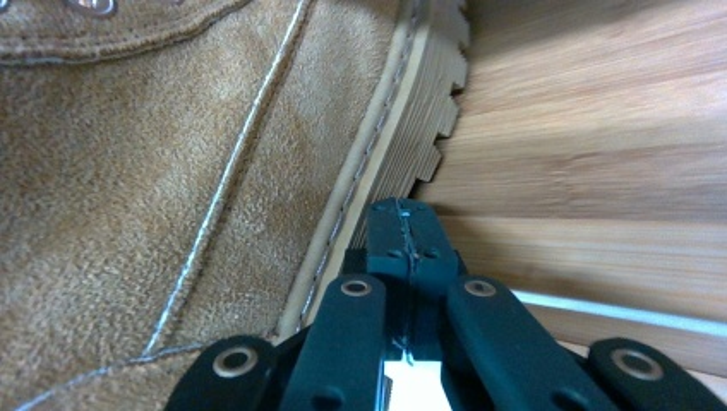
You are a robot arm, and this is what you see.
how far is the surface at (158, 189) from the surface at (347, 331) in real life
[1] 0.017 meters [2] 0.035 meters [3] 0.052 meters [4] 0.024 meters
[3]
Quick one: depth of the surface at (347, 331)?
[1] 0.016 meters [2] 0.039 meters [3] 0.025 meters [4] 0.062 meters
[4]
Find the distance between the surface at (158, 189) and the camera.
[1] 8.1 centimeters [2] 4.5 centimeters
[1]
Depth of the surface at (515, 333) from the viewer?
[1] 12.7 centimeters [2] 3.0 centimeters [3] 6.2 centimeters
[3]
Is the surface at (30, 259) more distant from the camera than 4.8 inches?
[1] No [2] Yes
[1]
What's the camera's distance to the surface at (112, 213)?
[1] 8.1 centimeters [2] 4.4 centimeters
[1]
